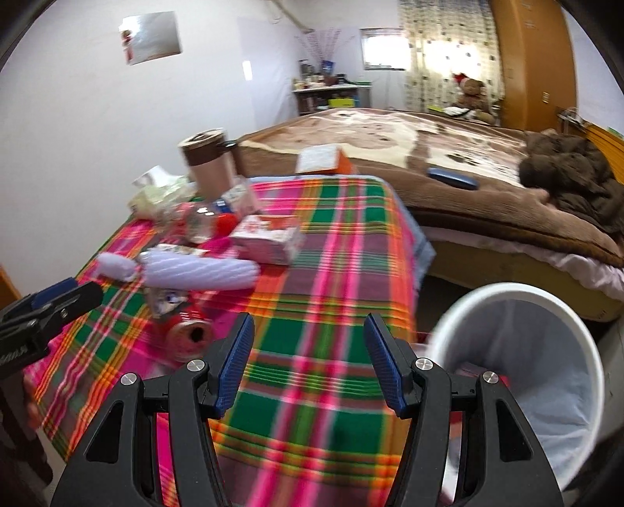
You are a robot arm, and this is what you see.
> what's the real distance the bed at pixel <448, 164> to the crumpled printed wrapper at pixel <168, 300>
Approximately 79.6 centimeters.
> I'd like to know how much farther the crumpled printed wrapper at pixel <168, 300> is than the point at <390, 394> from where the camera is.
10.8 centimeters, approximately.
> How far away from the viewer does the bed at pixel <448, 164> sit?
About 62.5 centimeters.
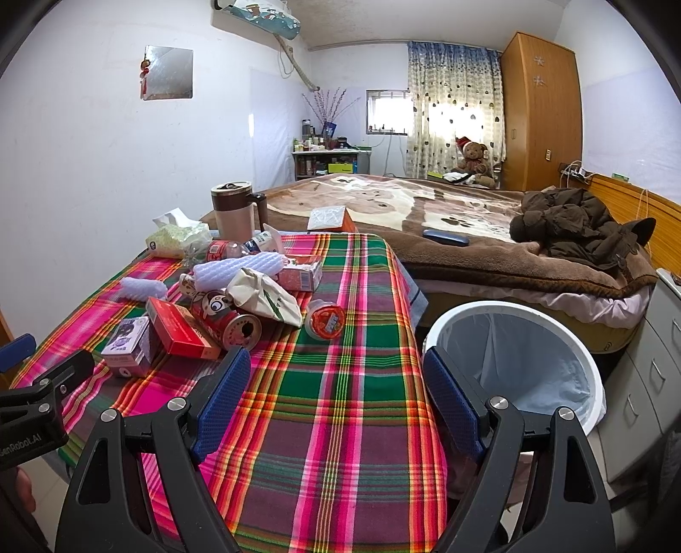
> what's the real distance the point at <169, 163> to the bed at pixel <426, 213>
Approximately 142.7 centimeters.
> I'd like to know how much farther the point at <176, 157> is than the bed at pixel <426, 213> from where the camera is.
24.4 centimeters, approximately.
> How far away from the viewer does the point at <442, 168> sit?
About 231.4 centimeters.
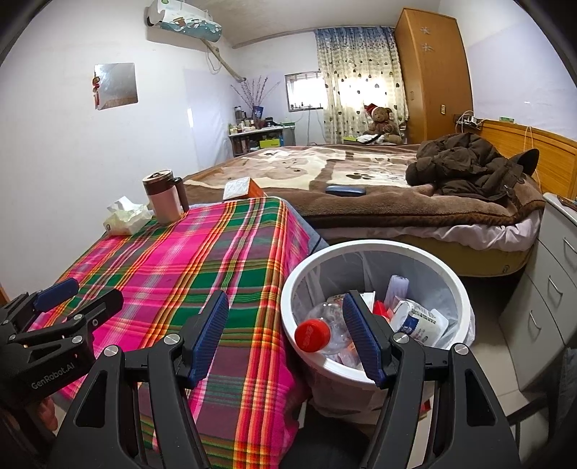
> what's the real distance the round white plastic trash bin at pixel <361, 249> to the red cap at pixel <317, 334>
Approximately 20.2 centimeters.
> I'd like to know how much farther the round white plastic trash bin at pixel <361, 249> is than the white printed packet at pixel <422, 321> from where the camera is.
12.1 centimeters, approximately.
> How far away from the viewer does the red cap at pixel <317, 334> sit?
About 17.4 centimeters.
